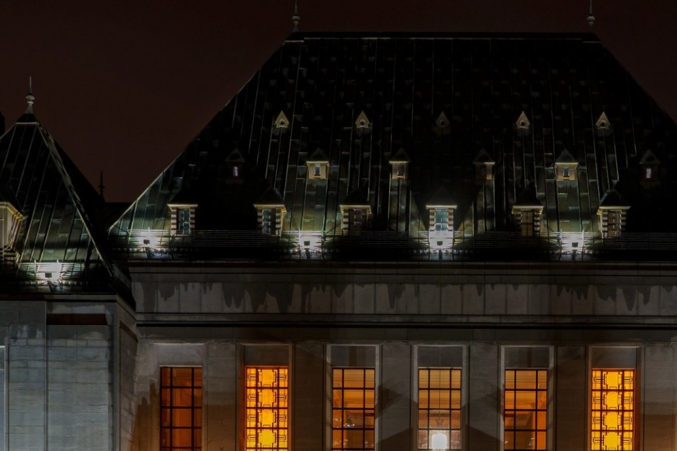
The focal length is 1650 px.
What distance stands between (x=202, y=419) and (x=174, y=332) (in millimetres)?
3878

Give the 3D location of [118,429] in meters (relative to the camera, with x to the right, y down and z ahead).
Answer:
(-8.78, 8.16, 66.28)

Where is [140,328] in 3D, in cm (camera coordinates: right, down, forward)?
(-838, 438, 7030)

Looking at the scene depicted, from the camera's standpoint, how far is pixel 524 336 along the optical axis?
6961 centimetres

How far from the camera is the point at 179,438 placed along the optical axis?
230ft

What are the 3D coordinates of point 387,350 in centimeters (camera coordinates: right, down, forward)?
(208, 531, 6982)

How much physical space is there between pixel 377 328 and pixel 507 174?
9.51m

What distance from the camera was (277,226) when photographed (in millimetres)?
71692

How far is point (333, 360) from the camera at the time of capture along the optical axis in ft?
230

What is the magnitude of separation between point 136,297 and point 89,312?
448 cm

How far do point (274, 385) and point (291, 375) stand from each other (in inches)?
38.6

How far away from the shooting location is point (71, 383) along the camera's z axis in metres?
66.1

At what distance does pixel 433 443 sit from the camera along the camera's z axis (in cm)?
6979

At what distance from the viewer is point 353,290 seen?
70.0 metres

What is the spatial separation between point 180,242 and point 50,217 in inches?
218

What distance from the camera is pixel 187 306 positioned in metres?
70.3

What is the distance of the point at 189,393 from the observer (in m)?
70.5

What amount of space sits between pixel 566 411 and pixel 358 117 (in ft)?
55.0
